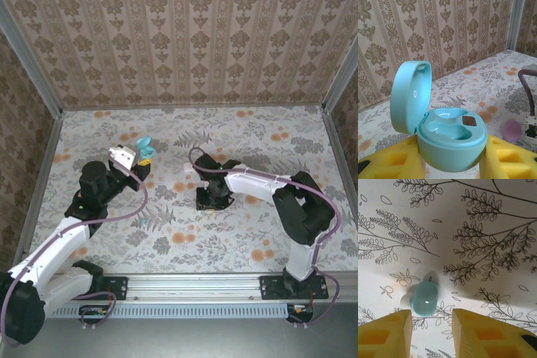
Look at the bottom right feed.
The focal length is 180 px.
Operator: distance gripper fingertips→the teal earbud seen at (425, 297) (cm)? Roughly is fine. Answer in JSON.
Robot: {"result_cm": 1}
